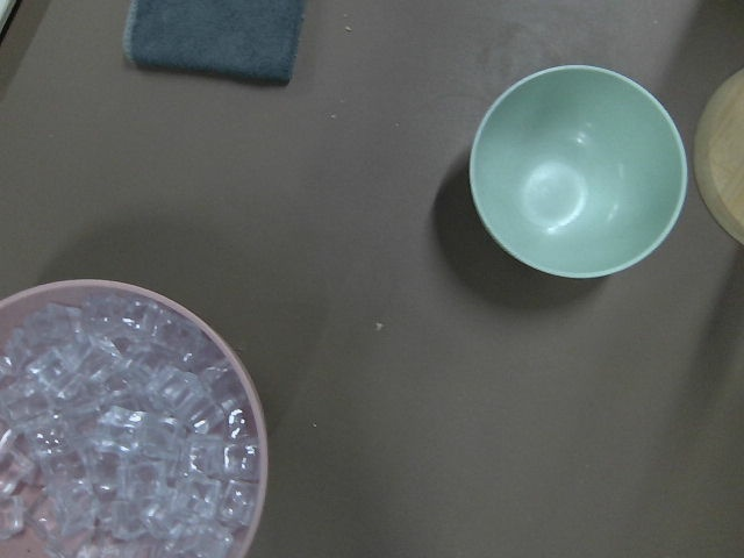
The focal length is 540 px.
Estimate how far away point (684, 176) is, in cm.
33.1
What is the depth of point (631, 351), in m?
0.379
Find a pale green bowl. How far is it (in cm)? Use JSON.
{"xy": [579, 162], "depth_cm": 37.8}
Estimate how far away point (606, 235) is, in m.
0.360
